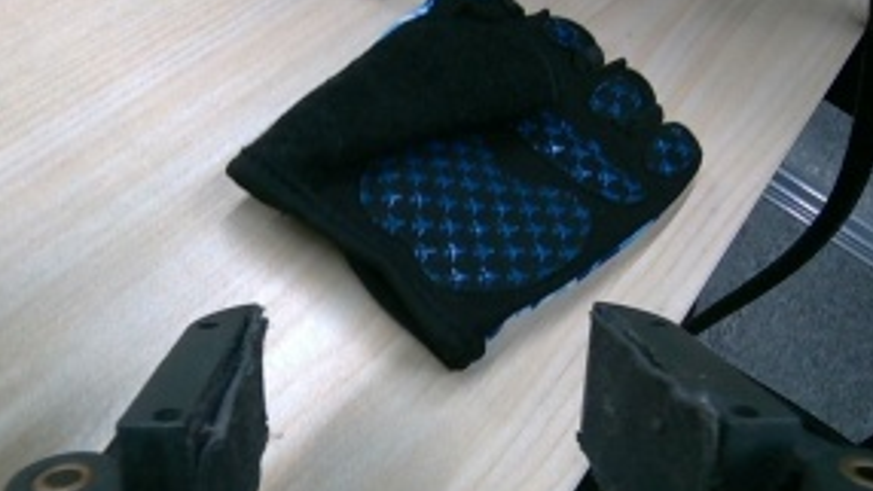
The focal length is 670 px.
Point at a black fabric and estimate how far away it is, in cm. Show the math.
Pixel: (480, 160)
Edge pixels: (370, 48), (570, 282)
Size in the image = √((570 − 370)² + (282 − 48)²) = 308 px
Physical size ≈ 7.6 cm
Depth = focal length × physical size ÷ size in the image = 670 × 7.6 ÷ 308 = 16.5 cm
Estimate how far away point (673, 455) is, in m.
0.08
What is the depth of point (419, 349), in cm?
14.6
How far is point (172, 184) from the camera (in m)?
0.16
